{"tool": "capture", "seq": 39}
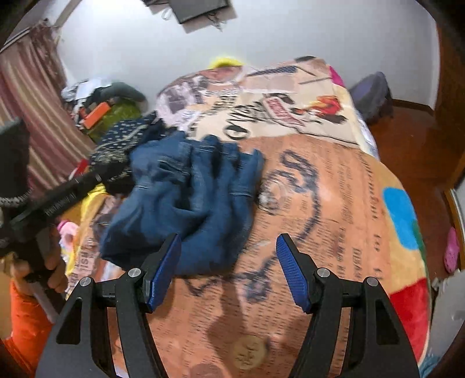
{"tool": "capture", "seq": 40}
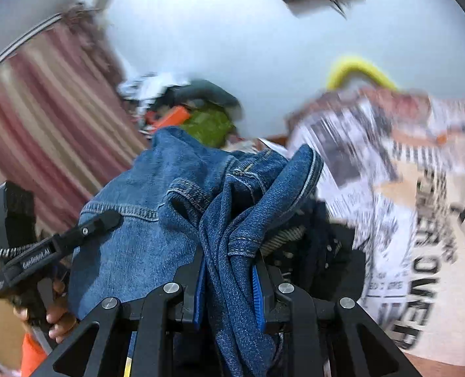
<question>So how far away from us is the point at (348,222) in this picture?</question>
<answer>Roughly 27.4 centimeters.</answer>
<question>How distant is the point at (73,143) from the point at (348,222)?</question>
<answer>I'd say 169.9 centimeters.</answer>
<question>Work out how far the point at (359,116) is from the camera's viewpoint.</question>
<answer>34.4 centimeters.</answer>
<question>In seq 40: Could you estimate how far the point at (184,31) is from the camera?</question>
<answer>It's roughly 111.4 centimeters from the lens.</answer>
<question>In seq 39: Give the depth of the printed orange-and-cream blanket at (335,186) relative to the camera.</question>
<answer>Estimated at 20.0 centimeters.</answer>
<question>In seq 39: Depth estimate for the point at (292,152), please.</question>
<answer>It's roughly 24.6 centimeters from the lens.</answer>
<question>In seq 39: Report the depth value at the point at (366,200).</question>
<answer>Maybe 18.3 centimeters.</answer>
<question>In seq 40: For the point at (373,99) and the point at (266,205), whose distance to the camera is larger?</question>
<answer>The point at (373,99) is more distant.</answer>
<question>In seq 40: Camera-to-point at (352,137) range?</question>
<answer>34.1 centimeters from the camera.</answer>
